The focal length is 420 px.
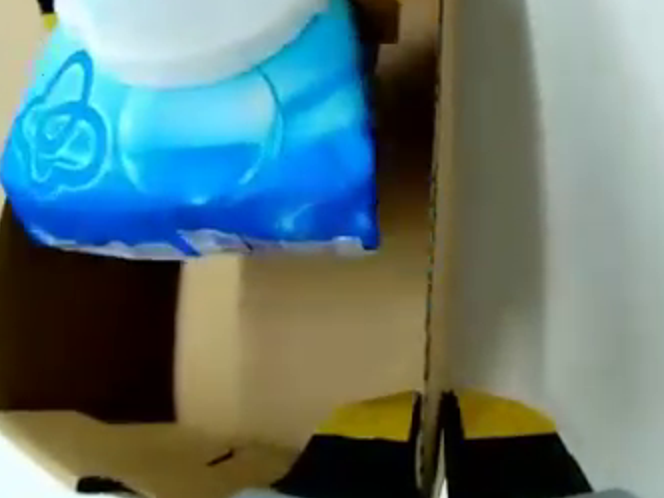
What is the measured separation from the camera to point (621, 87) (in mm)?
149

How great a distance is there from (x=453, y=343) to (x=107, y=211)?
0.125 m

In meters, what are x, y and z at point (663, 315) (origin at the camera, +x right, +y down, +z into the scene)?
(0.126, 0.029, 0.126)

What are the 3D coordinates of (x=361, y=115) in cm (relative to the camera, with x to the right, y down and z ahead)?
(0.5, -2.4, 7.5)

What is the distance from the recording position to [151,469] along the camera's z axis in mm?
111

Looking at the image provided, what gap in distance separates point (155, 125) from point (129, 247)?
38 mm

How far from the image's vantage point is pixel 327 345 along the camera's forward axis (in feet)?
0.555

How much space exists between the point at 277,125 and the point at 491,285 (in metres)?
0.112

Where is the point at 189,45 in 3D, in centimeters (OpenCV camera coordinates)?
(-2.8, -3.6, 6.9)

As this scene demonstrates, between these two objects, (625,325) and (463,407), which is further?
(625,325)

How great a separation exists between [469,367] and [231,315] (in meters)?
0.103

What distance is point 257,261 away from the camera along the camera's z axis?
185 millimetres

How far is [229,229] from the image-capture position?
8.9 cm

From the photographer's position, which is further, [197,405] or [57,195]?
[197,405]

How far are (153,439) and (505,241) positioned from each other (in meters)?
0.161

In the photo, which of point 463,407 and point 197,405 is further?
point 197,405

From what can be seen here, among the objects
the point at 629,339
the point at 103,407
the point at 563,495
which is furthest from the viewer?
the point at 103,407

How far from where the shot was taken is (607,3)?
0.518ft

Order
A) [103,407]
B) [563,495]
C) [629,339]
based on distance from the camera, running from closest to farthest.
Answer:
[563,495] < [629,339] < [103,407]

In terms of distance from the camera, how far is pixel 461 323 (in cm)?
15.3

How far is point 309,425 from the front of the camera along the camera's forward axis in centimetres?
16.8

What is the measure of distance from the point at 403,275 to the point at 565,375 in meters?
0.074

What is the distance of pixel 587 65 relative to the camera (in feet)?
0.512
